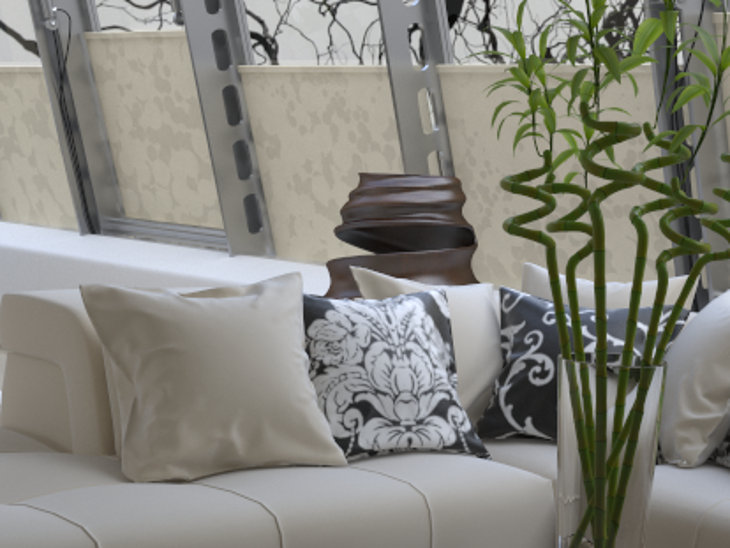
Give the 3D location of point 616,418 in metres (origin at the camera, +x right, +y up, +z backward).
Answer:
(0.45, -0.26, -2.75)

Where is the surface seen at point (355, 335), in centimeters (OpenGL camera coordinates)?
(-2, -17, -427)

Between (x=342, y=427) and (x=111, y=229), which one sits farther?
(x=111, y=229)

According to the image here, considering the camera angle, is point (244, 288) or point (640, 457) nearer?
point (640, 457)

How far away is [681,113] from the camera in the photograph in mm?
5996

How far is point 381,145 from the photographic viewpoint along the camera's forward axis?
763 centimetres

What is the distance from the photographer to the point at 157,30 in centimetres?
880

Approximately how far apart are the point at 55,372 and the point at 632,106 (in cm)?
292

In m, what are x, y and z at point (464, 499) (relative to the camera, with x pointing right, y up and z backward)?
(0.25, -0.57, -3.96)

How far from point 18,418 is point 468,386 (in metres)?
1.27

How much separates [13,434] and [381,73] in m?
3.59

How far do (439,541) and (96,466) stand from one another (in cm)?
87

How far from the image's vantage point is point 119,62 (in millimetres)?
9213

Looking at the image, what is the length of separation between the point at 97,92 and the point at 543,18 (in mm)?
3700

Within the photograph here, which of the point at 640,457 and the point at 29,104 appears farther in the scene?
the point at 29,104

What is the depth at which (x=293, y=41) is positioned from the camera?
803 cm

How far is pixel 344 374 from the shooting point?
4.21m

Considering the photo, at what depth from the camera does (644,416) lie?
2767 millimetres

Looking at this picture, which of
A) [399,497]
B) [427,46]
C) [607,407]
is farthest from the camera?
[427,46]

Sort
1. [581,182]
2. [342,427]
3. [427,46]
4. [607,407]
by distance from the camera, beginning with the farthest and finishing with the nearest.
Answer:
[427,46] → [581,182] → [342,427] → [607,407]

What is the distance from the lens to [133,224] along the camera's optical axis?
9.47 meters

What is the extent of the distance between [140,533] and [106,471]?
1.83 ft

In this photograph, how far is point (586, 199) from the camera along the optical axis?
291 cm
